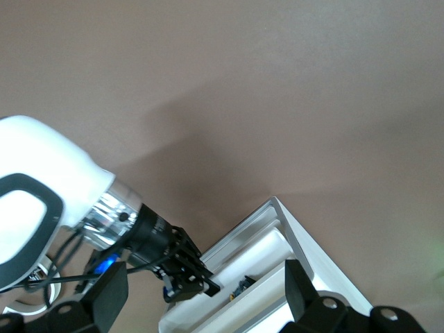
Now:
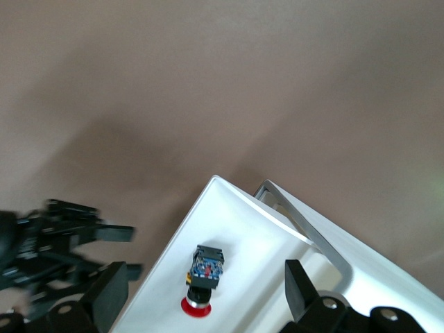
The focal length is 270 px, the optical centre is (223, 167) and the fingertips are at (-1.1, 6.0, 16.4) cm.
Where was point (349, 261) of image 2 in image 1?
[315, 269]
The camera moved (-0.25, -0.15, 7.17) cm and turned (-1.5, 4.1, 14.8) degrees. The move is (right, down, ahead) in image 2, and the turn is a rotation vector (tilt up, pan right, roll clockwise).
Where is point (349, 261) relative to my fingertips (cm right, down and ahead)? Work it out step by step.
In image 1: (315, 269)
Lens distortion: small
With the camera's turn undone = (315, 269) rotated by (1.5, -4.1, -14.8) degrees = (315, 235)
Parallax in x = 315 - 349 = -34 px
Pixels from centre = 315 - 223 = 92 px
Depth = (focal length * move right - pixels from centre * move ahead) / parallax = (270 * (-0.25) - 92 * 7.17) / (-34) = (-67.5 - 659.64) / (-34) = -727.14 / (-34) = 21.4 cm
Right of the camera = (x - centre x) * depth / focal length = (349 - 223) * 21.4 / 270 = 10.0 cm
Down from the camera = (y - centre y) * depth / focal length = (261 - 167) * 21.4 / 270 = 7.5 cm
Offset = (right, down, depth) - fingertips = (10.0, 7.5, 21.4) - (-1.1, 6.0, 16.4) = (11.1, 1.5, 5.0) cm
Between the fingers? no
